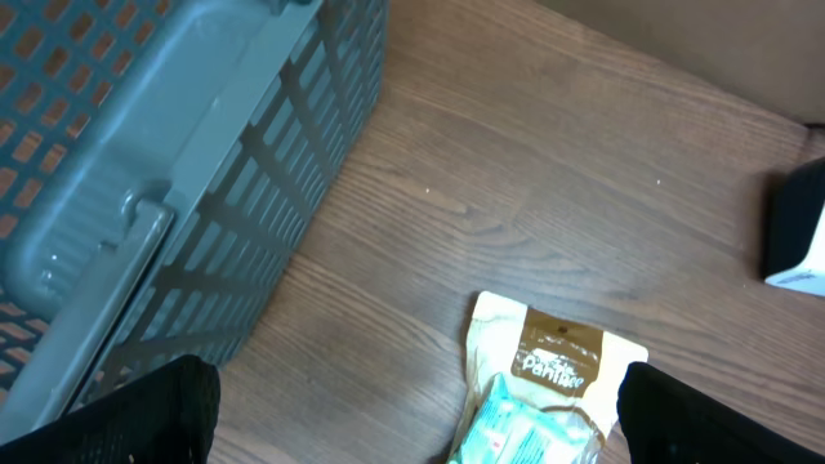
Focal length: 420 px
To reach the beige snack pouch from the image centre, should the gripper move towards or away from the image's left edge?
away from

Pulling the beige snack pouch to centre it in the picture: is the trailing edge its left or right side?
right

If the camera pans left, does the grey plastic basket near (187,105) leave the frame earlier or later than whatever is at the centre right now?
later

